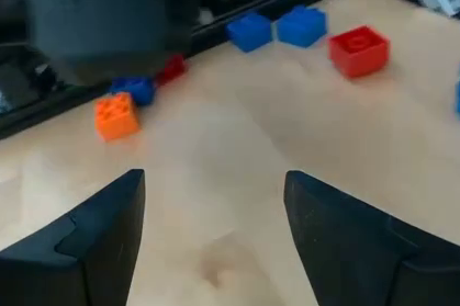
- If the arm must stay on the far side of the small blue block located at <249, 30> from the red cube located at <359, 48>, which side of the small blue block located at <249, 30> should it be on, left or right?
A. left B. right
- A
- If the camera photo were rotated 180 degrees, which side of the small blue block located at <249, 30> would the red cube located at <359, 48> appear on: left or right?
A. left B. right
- A
